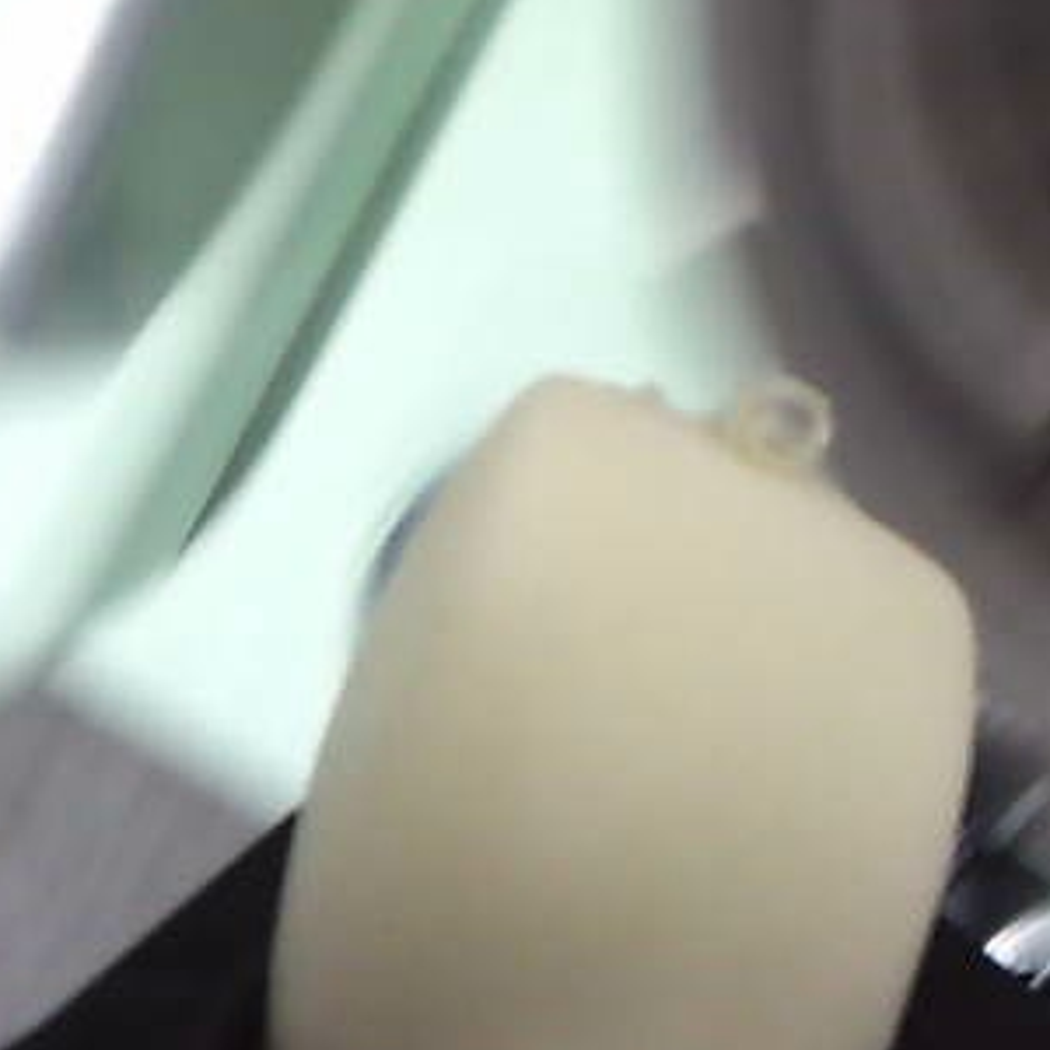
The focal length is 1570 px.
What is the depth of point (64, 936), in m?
0.303
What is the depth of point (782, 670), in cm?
8.4
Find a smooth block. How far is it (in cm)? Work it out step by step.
Pixel: (621, 866)
Edge pixels: (319, 763), (913, 961)
Apparent span = √((913 − 319)² + (961 − 763)²) = 626 px
Real span ≈ 3.4 cm
Distance from the camera = focal length × real span ÷ apparent span = 1570 × 3.4 ÷ 626 = 8.5 cm
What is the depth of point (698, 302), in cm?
20.4
